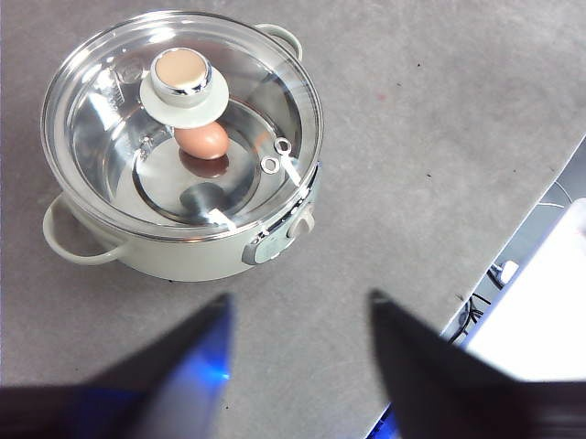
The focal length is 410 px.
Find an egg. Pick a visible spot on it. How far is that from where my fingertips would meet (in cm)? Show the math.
Where the fingertips would meet: at (299, 303), depth: about 13.3 cm
Egg: at (202, 140), depth: about 39.2 cm
Ahead = object depth - fingertip depth = 39.2 - 13.3 = 25.9 cm
Right of the fingertips: about -9.1 cm
Down from the fingertips: about -10.2 cm
Total distance = sqrt(ahead^2 + right^2 + down^2) = sqrt(25.9^2 + (-9.1)^2 + (-10.2)^2) = 29.3 cm
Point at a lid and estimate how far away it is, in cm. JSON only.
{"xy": [111, 136], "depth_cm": 42.0}
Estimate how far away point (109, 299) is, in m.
0.433
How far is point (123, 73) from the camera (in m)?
0.404
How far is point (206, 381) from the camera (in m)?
0.104
